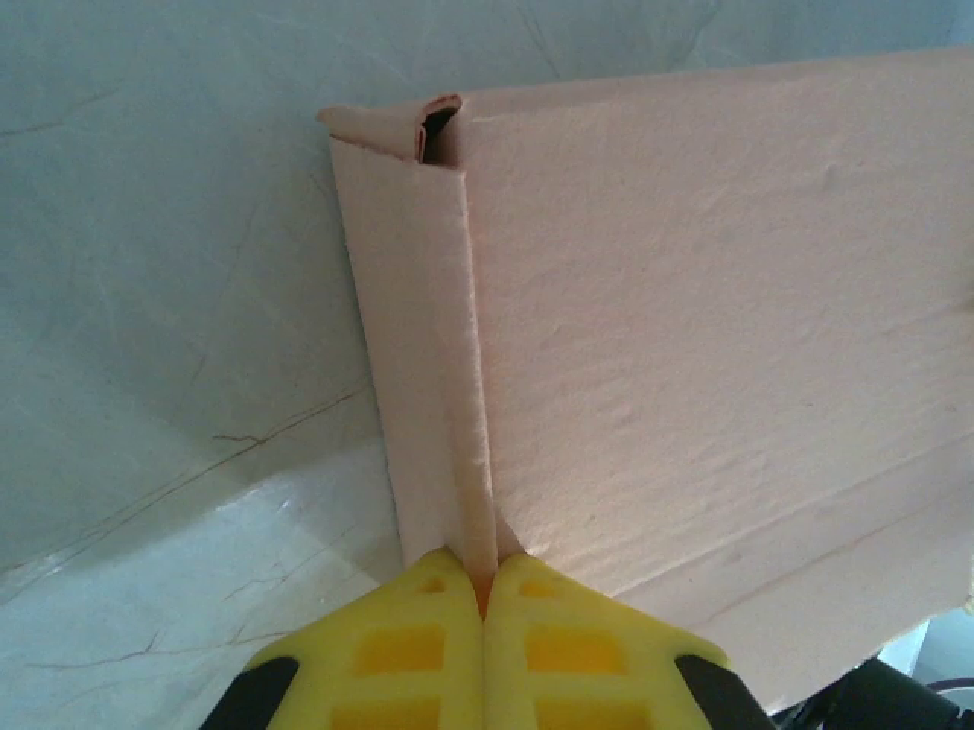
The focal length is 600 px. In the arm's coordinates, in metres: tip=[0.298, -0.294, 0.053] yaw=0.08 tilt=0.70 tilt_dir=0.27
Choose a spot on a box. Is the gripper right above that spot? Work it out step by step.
Box: at (685, 304)
Where the gripper would land: (402, 527)
Error right in the picture ≈ 0.038 m
Error up in the picture ≈ 0.041 m
Picture right, in the arm's axes = (cos(yaw), sin(yaw)) = (cos(0.08), sin(0.08)) = (0.997, 0.080)
Picture up, in the arm's axes = (-sin(yaw), cos(yaw)) = (-0.080, 0.997)
Move = error right × picture right + error up × picture up = 0.038 × (0.997, 0.080) + 0.041 × (-0.080, 0.997) = (0.035, 0.044) m
New position = tip + move = (0.298, -0.294) + (0.035, 0.044) = (0.333, -0.250) m
Distance to move = √(0.035² + 0.044²) = 0.056 m
Lined up (within 0.02 m)? 0.056 ≥ 0.02, so no
